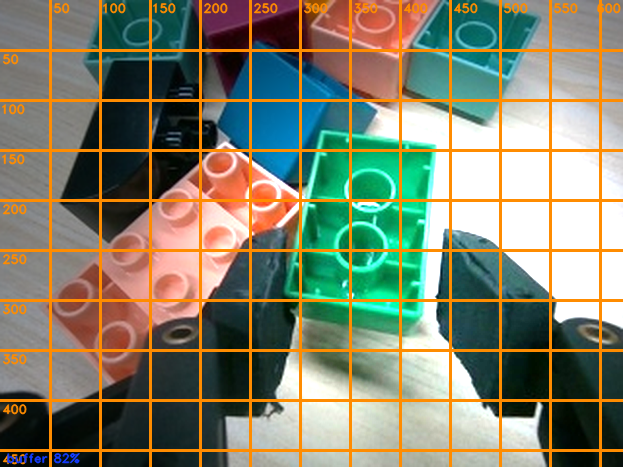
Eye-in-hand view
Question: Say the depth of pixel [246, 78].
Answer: 5.0 inches

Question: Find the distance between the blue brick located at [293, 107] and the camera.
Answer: 4.7 inches

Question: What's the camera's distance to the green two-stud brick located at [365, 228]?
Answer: 3.6 inches

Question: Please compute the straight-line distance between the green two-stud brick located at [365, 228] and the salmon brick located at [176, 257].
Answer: 2.0 inches

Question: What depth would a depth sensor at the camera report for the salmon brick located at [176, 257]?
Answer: 4.3 inches

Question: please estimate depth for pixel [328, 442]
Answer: 4.2 inches

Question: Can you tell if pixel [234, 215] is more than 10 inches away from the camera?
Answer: No

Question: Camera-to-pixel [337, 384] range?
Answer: 4.4 inches

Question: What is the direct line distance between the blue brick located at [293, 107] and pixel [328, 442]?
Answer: 3.5 inches

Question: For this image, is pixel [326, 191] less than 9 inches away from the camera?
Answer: Yes

